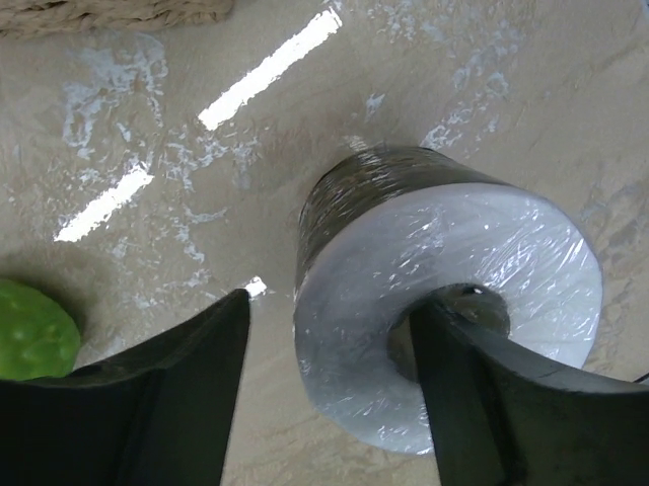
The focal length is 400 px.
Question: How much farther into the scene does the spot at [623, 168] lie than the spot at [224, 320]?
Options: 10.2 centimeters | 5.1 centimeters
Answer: 10.2 centimeters

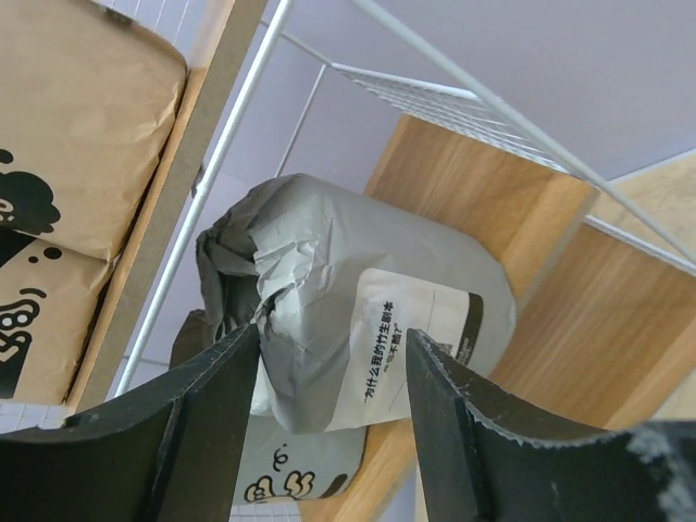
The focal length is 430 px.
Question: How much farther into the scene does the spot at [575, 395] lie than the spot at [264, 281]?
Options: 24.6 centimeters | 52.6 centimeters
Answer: 24.6 centimeters

